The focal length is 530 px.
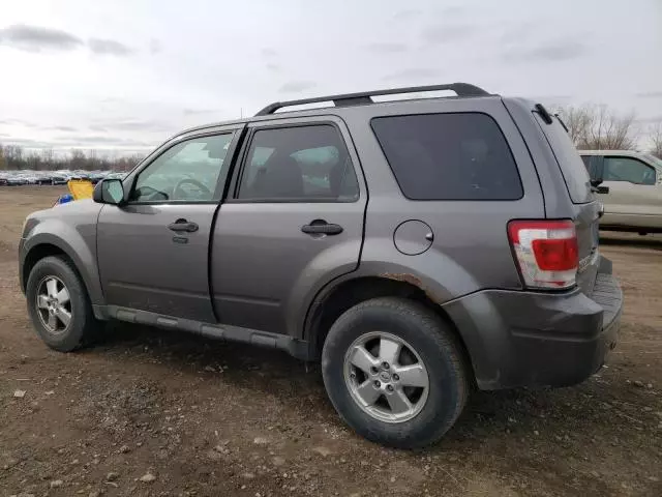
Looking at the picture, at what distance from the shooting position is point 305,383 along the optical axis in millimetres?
3689

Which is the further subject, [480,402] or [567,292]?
[480,402]

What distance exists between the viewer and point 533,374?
2.56 m

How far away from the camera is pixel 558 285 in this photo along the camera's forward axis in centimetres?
247

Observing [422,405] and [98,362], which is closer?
[422,405]

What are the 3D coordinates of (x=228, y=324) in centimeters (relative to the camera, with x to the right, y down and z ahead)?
(-66, 49, 343)

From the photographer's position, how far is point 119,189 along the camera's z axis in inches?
152

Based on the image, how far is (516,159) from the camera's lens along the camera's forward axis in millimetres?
2576

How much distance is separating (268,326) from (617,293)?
2.09 metres

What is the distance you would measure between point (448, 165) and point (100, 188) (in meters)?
2.53

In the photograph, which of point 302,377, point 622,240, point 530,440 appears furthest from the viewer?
point 622,240

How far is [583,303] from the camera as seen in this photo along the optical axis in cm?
251

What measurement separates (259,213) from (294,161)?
0.39m

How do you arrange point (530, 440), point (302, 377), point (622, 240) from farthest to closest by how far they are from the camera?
point (622, 240) > point (302, 377) > point (530, 440)

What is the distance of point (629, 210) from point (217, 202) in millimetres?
9521

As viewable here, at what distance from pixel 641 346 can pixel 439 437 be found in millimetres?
2726

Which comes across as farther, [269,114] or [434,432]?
[269,114]

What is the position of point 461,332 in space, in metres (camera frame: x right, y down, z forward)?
(0.64, 0.41, 2.63)

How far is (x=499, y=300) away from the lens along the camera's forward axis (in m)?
2.52

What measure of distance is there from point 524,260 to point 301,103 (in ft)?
5.71

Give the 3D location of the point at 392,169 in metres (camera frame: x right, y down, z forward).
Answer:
(0.33, -0.43, 2.87)

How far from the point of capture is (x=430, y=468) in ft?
8.80

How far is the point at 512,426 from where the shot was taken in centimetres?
314
